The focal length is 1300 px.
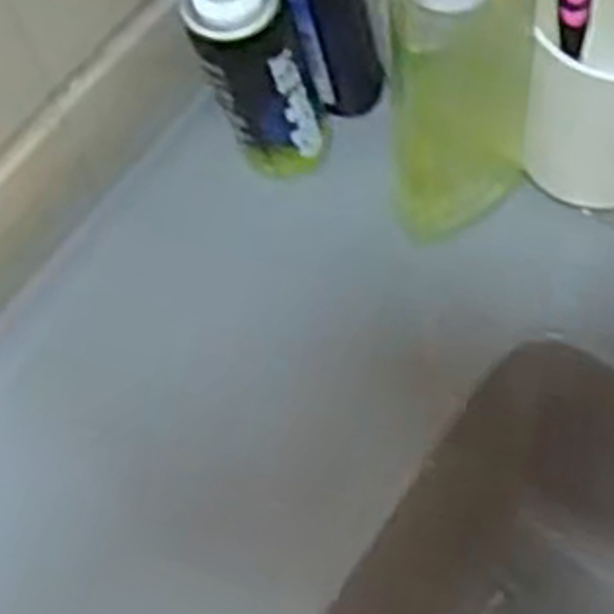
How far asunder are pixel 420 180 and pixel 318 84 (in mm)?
58

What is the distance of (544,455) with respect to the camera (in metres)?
0.53

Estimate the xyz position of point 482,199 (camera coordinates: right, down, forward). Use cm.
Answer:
(6.3, -3.8, 46.4)

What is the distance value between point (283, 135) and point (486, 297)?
0.10 meters

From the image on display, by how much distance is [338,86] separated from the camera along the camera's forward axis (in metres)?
0.48

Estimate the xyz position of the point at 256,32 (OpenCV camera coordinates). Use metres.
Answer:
(-0.016, -0.085, 0.398)

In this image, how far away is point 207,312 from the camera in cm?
47.8

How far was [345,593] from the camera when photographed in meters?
0.44

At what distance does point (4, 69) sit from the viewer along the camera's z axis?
1.418ft

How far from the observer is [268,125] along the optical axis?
0.45 m

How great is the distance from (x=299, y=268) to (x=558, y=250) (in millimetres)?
99

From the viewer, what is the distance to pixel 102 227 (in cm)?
48.3

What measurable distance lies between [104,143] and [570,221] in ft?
0.58

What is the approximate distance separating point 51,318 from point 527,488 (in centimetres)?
20.2

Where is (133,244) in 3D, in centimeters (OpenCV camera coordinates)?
(-6.3, -2.3, 48.2)

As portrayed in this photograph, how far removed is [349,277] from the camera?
480 mm

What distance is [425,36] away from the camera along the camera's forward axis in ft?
1.23

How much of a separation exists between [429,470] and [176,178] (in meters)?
0.14
